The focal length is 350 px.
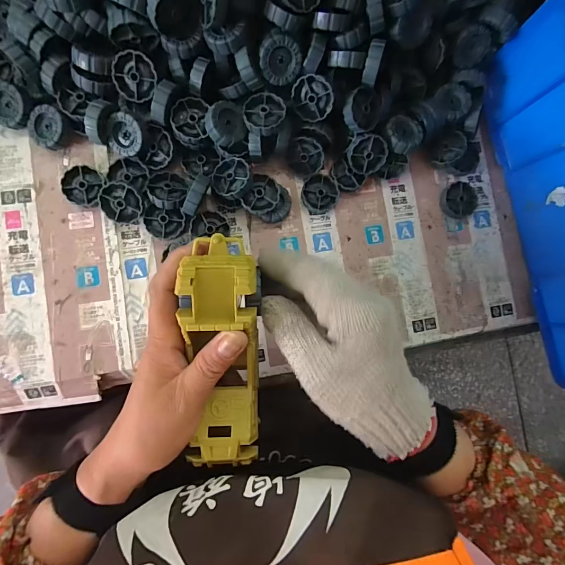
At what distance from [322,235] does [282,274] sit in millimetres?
138

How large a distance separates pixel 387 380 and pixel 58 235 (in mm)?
324

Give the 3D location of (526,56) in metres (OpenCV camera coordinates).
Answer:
(0.240, -0.223, 0.346)

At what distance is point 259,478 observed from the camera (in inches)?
9.47

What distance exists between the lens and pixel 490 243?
15.69 inches

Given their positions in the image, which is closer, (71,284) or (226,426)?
(226,426)

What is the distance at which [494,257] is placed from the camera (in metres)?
0.401

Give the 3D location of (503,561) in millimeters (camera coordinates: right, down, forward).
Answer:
(154, 195, 245)

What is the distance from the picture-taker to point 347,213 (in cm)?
38.2

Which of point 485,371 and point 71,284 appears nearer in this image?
point 71,284

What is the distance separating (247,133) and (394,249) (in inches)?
7.72

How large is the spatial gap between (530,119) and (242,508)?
433 millimetres

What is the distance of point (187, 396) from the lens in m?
0.233

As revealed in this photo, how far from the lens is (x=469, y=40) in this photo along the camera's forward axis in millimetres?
350

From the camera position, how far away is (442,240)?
0.393 meters

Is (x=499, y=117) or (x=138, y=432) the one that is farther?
(x=499, y=117)

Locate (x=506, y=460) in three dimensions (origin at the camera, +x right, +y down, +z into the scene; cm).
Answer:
(16.5, 13.1, 25.8)

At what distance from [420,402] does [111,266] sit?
0.296m

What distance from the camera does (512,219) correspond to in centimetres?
39.7

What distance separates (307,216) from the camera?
14.72 inches

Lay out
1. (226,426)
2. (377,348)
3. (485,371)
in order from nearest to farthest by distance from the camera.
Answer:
(377,348), (226,426), (485,371)

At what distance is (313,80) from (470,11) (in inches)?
6.85

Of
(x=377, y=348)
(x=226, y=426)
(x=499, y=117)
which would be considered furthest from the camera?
(x=499, y=117)
